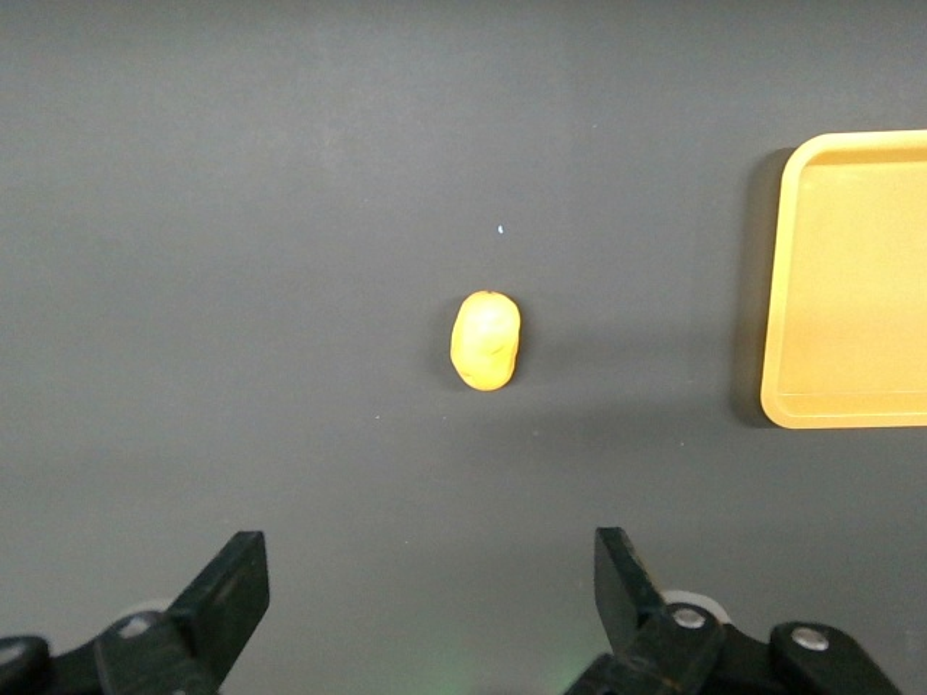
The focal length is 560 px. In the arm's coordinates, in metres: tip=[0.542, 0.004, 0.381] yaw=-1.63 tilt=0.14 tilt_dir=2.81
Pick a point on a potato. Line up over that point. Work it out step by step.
Potato: pixel (484, 336)
Spot straight below the gripper: (470, 341)
Error right in the image ≈ 0.012 m
Error up in the image ≈ 0.005 m
Image right, in the arm's axes = (cos(yaw), sin(yaw)) = (cos(-1.63), sin(-1.63)) = (-0.059, -0.998)
Image up, in the arm's axes = (-sin(yaw), cos(yaw)) = (0.998, -0.059)
Move = error right × image right + error up × image up = 0.012 × (-0.059, -0.998) + 0.005 × (0.998, -0.059) = (0.004, -0.012) m
Target = tip + move = (0.542, 0.004) + (0.004, -0.012) = (0.546, -0.008) m
Length of the move = √(0.004² + (-0.012)²) = 0.013 m
Lined up before the move (within 0.02 m)? 0.013 < 0.02, so yes
